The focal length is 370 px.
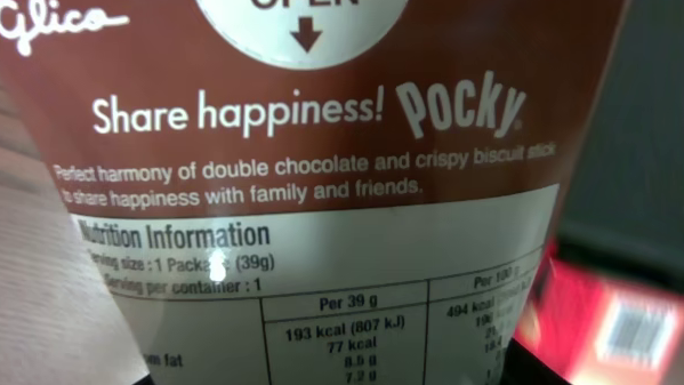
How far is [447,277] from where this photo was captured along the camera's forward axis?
0.059m

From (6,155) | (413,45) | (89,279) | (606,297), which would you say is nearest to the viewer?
(413,45)

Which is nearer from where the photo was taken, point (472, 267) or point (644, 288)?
point (472, 267)

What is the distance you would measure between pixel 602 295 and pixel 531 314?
36 millimetres

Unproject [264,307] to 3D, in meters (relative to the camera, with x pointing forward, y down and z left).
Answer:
(0.058, 0.018, 0.012)

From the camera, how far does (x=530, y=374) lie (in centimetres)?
5.9

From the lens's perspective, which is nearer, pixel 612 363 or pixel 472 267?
pixel 472 267

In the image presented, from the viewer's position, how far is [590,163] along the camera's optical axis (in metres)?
0.174

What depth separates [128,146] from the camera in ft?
0.182

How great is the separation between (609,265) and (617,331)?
0.109 ft

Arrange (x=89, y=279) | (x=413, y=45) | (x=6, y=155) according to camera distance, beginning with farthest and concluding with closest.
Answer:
(x=89, y=279)
(x=6, y=155)
(x=413, y=45)

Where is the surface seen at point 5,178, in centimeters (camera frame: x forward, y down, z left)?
(19.9, -0.7, 17.7)

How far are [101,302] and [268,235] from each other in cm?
22.0

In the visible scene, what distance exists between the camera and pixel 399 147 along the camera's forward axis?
0.181 ft

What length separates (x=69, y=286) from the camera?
217 mm

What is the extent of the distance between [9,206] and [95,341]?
0.298ft

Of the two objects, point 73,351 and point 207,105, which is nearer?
point 207,105

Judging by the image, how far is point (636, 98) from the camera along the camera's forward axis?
19.2 centimetres

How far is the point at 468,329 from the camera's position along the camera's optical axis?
0.199 feet

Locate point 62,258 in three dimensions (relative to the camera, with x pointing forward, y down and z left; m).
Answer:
(0.213, 0.038, 0.158)

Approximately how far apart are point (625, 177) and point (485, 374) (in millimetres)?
169

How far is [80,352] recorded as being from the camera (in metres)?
0.228

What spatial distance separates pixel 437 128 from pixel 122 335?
0.248 meters
